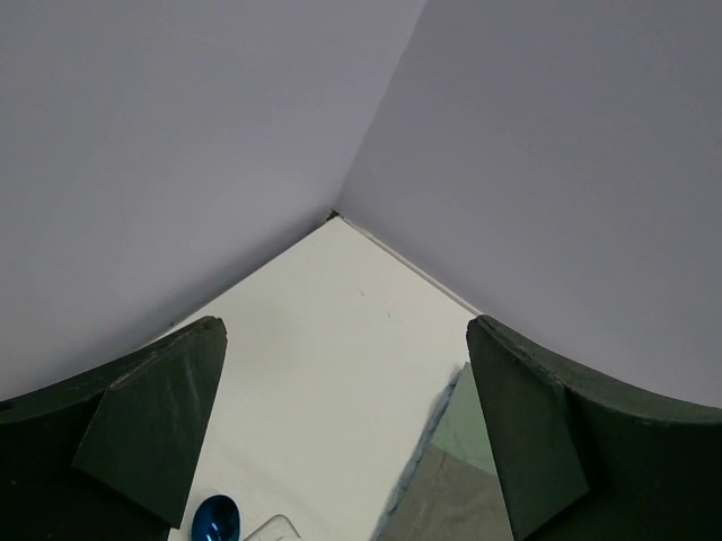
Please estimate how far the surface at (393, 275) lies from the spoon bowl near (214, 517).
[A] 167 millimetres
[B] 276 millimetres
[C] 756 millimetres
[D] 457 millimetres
D

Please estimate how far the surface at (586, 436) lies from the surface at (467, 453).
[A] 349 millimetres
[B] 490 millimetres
B

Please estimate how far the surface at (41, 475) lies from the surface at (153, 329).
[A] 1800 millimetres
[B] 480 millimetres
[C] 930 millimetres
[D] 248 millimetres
B

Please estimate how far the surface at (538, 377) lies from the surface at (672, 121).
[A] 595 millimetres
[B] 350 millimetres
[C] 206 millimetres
A

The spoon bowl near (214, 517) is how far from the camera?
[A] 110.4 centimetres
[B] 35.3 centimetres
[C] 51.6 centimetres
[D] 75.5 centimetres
B

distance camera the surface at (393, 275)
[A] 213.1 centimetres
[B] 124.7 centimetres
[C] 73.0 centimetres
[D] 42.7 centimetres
C

